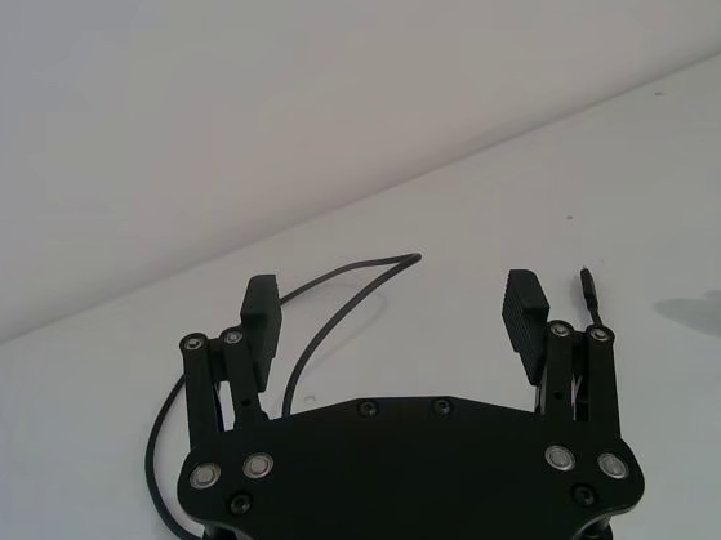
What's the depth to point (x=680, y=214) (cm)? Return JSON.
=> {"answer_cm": 48.8}
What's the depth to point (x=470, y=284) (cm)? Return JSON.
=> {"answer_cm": 47.7}
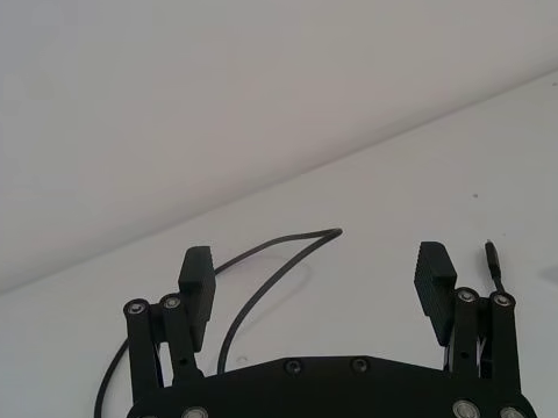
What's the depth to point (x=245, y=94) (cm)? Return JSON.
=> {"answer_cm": 55.1}
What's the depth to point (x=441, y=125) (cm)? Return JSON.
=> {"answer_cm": 65.5}
